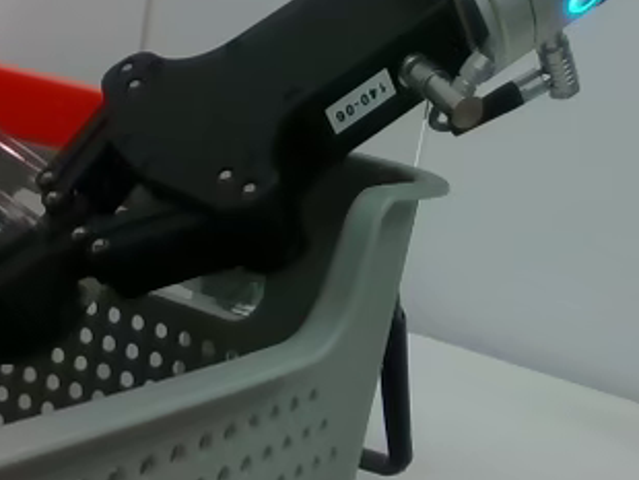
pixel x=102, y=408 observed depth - 23.0 centimeters
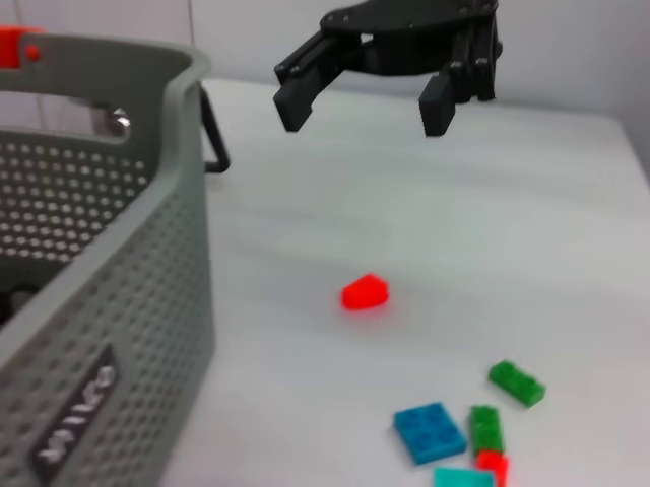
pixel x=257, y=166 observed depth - 66.1 centimeters
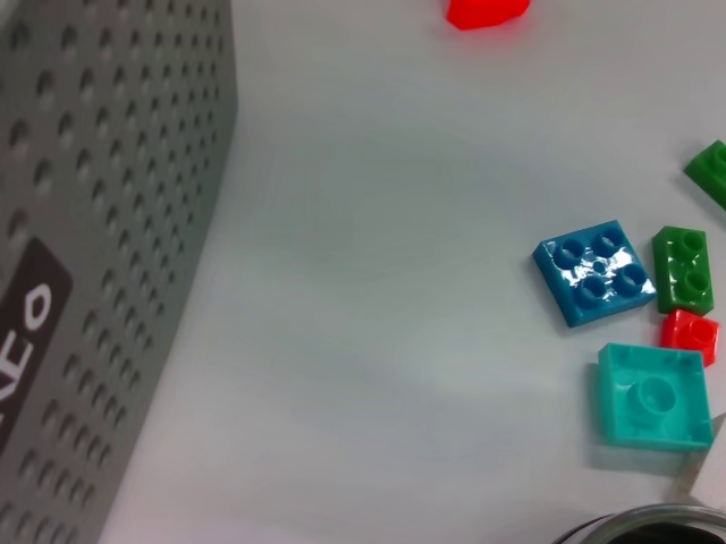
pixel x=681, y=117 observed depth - 28.8 centimeters
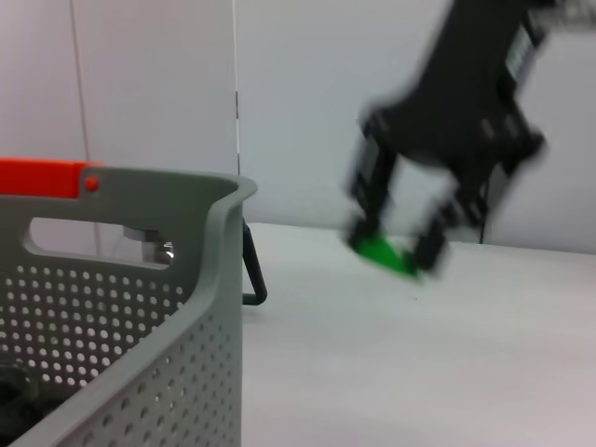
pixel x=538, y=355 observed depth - 51.0 centimeters
